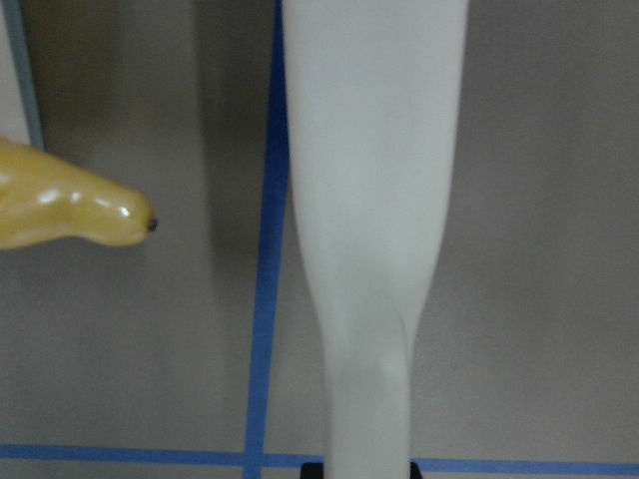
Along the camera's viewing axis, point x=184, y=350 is 22 centimetres out.
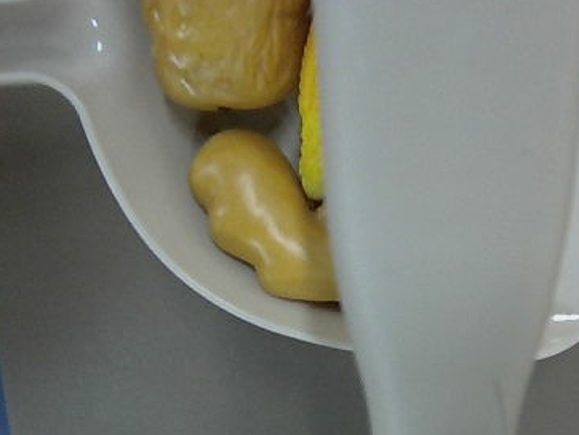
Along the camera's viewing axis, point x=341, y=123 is 10 centimetres out.
